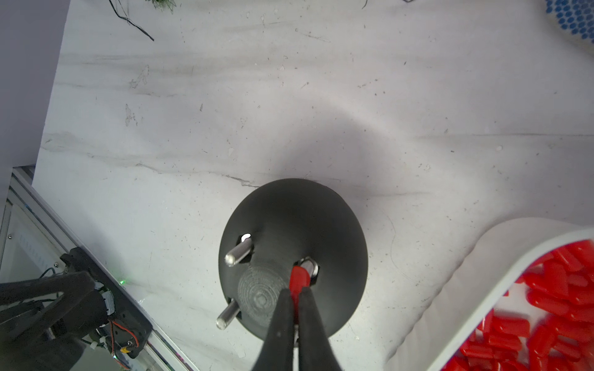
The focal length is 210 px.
The spot at x=241, y=220 appears at a camera distance of 13.9 centimetres.
The spot at x=46, y=263 lies at a distance from the spot at x=404, y=67 of about 66.4 centimetres.
Of the spot at x=462, y=51 and the spot at x=46, y=263, the one with the larger depth is the spot at x=46, y=263.
The nearer to the camera, of the spot at x=319, y=23 and the spot at x=501, y=173, is the spot at x=501, y=173.
Along the camera's viewing axis, the spot at x=404, y=67 is 19.0 centimetres out.
Measured point to point, the spot at x=462, y=51 and the spot at x=372, y=24 are 8.0 centimetres apart.
From the viewpoint of this photo, the spot at x=372, y=24 is 19.4 centimetres away.
